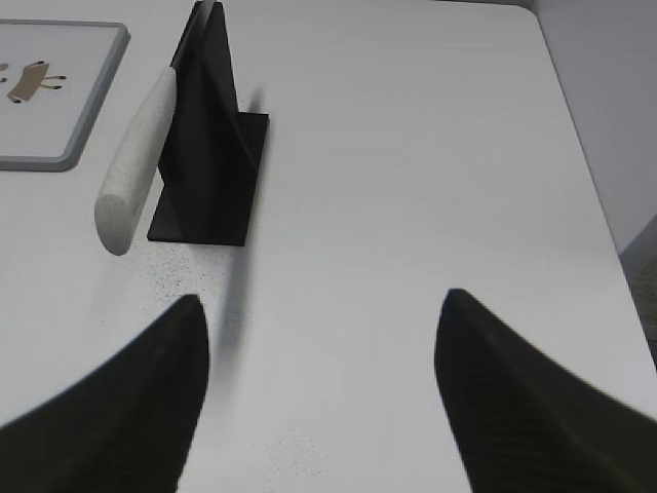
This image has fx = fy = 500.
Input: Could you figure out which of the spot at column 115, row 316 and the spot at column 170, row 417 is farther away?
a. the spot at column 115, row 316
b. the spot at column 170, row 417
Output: a
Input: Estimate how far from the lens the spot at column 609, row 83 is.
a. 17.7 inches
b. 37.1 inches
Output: a
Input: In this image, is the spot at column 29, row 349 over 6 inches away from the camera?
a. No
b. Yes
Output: b
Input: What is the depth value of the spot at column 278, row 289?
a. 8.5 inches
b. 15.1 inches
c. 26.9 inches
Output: b
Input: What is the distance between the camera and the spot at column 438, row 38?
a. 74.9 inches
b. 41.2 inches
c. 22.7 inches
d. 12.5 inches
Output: c
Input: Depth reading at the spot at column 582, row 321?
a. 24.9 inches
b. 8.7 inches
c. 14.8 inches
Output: c
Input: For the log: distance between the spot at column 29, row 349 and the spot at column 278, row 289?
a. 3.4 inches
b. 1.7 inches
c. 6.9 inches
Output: c
